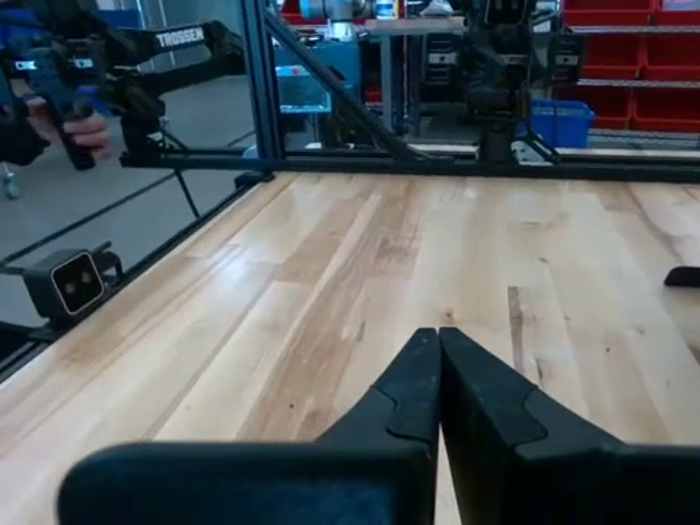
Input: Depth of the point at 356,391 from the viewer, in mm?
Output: Its depth is about 324 millimeters.
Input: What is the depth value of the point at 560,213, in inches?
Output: Estimated at 22.0 inches.
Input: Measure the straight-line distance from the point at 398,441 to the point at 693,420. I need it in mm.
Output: About 309 millimeters, straight-line.
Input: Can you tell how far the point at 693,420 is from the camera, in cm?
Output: 27.2 centimeters from the camera.
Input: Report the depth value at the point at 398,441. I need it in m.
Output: 0.058 meters from the camera.
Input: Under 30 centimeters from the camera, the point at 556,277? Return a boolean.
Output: false
